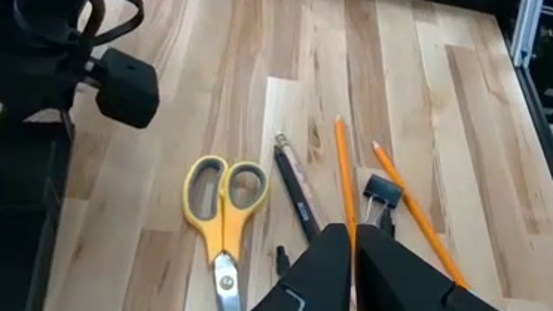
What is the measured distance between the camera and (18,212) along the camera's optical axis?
349mm

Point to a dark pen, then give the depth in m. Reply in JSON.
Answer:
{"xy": [295, 192], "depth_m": 0.431}

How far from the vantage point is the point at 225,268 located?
37.7 centimetres

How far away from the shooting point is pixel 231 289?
368 mm

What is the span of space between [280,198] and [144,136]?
13.6 centimetres

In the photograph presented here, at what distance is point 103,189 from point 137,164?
0.120 ft

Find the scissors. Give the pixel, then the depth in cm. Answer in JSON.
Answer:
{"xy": [223, 215], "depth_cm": 40.0}

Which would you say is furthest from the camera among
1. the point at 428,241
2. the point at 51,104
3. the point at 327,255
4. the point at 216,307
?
the point at 428,241

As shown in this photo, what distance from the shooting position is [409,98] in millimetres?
543

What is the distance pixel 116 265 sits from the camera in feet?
1.222

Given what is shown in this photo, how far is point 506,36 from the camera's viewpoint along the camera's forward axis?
65.9cm

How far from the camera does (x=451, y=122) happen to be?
1.741 feet

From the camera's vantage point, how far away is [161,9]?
1.840 ft

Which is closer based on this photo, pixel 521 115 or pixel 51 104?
pixel 51 104

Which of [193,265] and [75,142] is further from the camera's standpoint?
[75,142]

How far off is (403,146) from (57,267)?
1.095ft

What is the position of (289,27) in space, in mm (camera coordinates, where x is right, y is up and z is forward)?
(16, 153, 582)

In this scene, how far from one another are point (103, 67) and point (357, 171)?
250 millimetres

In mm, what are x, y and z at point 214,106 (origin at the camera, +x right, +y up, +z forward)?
(-60, 48, 485)
